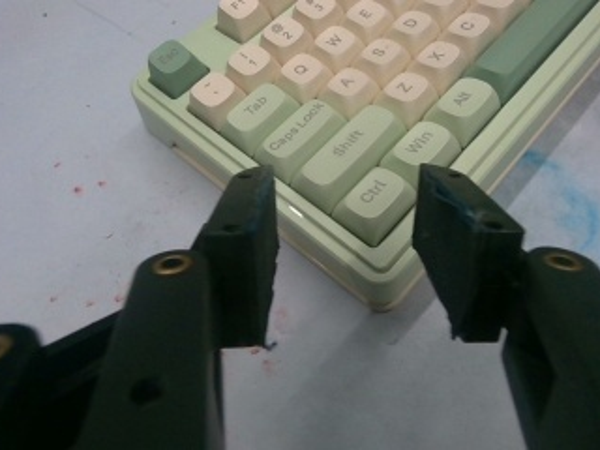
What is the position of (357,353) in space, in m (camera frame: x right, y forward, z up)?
(0.019, 0.130, -0.041)

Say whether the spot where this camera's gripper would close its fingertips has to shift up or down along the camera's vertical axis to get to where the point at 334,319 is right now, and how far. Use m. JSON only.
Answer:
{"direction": "down", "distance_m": 0.037}

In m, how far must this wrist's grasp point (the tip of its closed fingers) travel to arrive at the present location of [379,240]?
0.023

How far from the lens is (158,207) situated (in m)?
0.179

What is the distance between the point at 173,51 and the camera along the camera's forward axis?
0.541ft

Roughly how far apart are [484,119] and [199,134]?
0.103 metres

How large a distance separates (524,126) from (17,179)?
228mm

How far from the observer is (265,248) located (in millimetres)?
89

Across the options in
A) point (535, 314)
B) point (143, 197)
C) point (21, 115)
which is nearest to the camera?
point (535, 314)

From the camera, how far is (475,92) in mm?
133

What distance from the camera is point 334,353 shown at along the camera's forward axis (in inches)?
5.20

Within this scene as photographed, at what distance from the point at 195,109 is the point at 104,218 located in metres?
0.067

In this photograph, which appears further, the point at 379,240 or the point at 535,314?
the point at 379,240

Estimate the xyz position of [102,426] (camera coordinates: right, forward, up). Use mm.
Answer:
(-23, 49, -24)

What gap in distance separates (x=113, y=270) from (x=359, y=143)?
0.110m

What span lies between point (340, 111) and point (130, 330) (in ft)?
0.356

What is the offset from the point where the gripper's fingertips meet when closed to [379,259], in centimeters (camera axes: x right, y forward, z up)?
(1.3, 1.4, -1.5)

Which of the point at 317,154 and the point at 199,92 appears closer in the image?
the point at 317,154

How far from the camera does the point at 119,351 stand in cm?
5.9

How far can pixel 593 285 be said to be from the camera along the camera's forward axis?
0.066 meters

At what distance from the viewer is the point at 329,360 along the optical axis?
0.131m

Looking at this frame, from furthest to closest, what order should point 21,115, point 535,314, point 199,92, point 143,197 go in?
point 21,115, point 143,197, point 199,92, point 535,314

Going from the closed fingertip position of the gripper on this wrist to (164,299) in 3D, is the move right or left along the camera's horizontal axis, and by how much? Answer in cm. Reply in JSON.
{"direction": "left", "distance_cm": 3.4}

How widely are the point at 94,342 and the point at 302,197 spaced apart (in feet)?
0.257

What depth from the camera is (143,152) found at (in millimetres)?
198

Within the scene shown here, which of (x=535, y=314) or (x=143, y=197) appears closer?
(x=535, y=314)

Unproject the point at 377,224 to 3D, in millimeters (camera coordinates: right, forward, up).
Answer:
(23, 121, 0)
